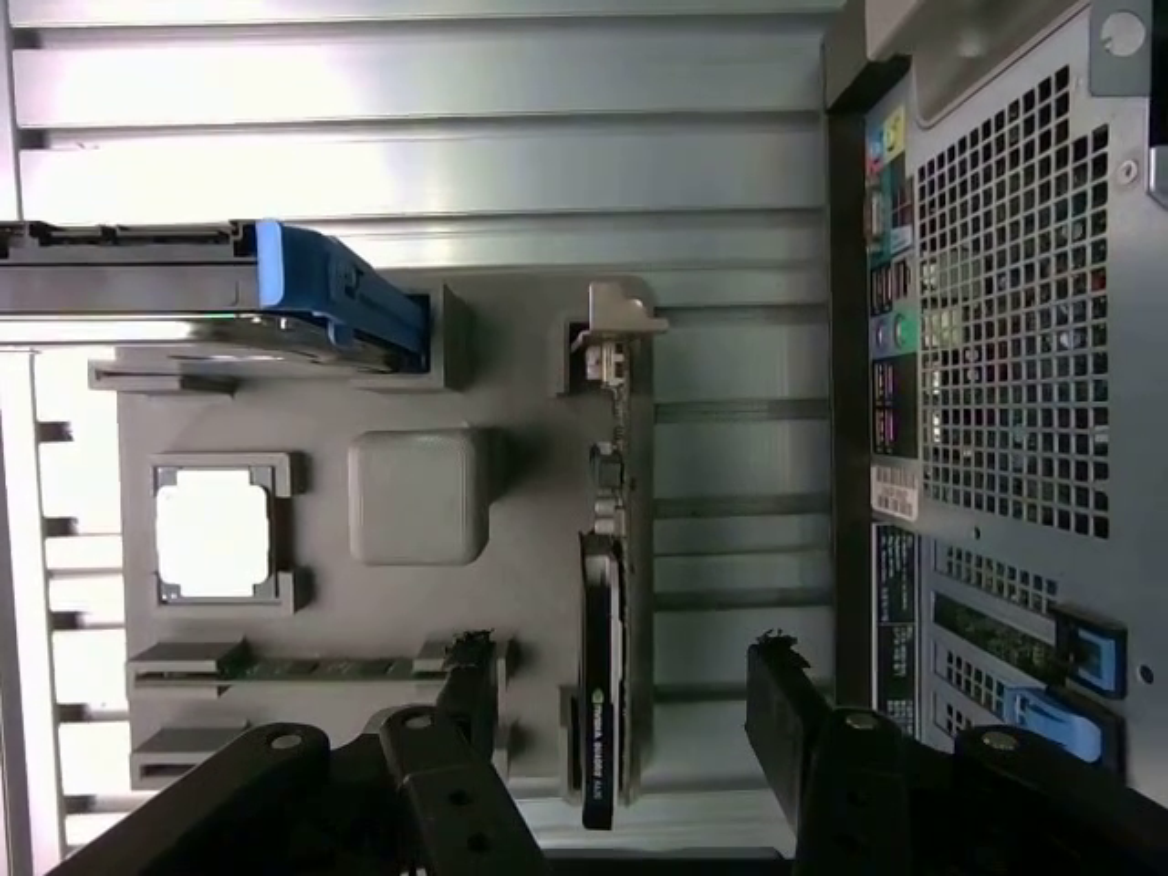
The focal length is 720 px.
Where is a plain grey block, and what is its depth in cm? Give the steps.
Location: (420, 484)
Endpoints: (419, 431), (419, 564)
Apparent span = 564 - 431 = 133 px
True span ≈ 2.9 cm
Depth = focal length * true span / apparent span = 720 * 2.9 / 133 = 15.7 cm
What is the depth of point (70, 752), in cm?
30.7
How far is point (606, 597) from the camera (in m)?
0.221
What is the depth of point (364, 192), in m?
0.295
